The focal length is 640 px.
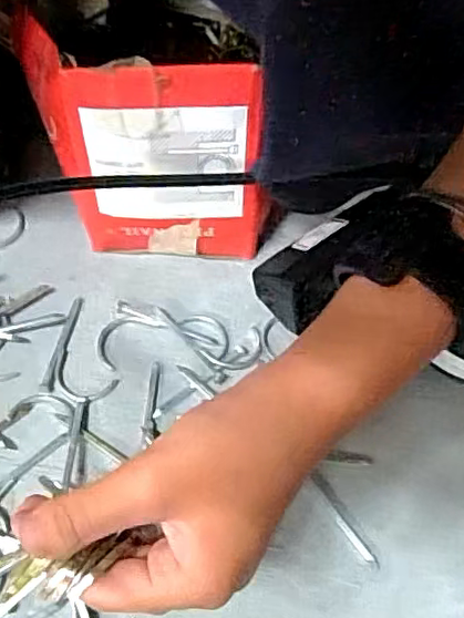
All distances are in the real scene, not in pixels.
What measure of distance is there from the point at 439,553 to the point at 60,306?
259 millimetres

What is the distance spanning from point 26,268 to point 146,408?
13.0 cm

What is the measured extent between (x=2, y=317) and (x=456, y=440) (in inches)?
10.79

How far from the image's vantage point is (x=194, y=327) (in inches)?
15.39

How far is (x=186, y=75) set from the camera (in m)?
0.323

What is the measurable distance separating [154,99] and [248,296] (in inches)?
5.16

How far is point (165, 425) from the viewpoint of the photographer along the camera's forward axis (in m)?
0.358

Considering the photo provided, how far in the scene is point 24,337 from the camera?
0.383 meters

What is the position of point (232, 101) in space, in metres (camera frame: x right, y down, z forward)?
(-0.001, -0.100, 0.335)

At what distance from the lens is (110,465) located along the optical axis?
1.128ft

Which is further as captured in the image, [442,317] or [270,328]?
[270,328]

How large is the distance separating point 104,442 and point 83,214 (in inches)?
5.74

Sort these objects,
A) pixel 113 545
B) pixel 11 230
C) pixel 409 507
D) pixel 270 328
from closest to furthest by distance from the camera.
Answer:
pixel 113 545, pixel 409 507, pixel 270 328, pixel 11 230

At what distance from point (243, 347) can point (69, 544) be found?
198mm

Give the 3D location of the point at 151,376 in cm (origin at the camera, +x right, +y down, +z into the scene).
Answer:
(-4.8, 4.0, 37.1)

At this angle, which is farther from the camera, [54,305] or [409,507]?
[54,305]

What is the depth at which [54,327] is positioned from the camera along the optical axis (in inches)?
15.26

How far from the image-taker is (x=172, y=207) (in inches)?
15.07

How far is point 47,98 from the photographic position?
35.7 centimetres

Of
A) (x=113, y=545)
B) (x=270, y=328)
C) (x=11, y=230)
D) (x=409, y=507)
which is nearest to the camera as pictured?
(x=113, y=545)

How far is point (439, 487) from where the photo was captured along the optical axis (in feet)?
1.131

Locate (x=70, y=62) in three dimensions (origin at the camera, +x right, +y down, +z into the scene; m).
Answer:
(-0.080, -0.118, 0.328)

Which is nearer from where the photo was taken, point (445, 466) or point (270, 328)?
point (445, 466)
